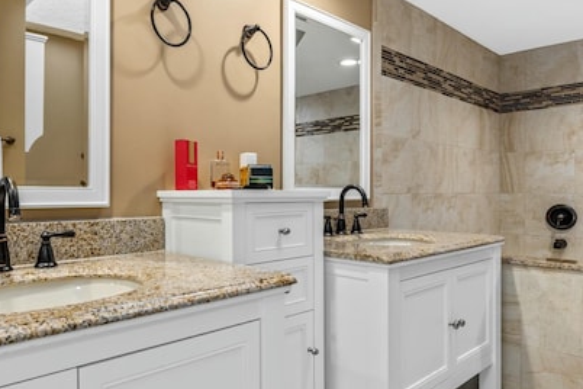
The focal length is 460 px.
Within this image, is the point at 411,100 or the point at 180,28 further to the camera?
the point at 411,100

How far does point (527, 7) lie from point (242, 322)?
287 centimetres

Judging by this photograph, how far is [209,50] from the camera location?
1748mm

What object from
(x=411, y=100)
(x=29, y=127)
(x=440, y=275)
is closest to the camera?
(x=29, y=127)

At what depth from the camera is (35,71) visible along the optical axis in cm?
129

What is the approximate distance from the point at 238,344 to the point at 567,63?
3.64 m

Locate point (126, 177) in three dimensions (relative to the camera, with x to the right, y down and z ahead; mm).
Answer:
(-552, -56, 1486)

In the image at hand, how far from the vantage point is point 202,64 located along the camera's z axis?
1.72m

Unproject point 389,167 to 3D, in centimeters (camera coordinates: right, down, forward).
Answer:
(53, -15, 264)

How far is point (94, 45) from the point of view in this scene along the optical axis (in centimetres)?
139

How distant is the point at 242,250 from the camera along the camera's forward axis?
4.46ft

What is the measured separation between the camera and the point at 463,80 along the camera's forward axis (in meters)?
3.40

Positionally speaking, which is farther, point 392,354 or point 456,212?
point 456,212

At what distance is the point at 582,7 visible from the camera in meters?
3.02

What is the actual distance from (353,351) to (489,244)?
823 millimetres

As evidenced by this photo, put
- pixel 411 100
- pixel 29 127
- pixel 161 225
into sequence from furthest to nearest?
1. pixel 411 100
2. pixel 161 225
3. pixel 29 127

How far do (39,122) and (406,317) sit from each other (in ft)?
4.42

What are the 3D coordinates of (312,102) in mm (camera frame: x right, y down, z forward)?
(90, -431, 2196)

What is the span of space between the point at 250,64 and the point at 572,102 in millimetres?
2824

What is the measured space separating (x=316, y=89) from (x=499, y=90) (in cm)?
232

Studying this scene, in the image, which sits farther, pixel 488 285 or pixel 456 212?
pixel 456 212

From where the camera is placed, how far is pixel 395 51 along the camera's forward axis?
2704 millimetres
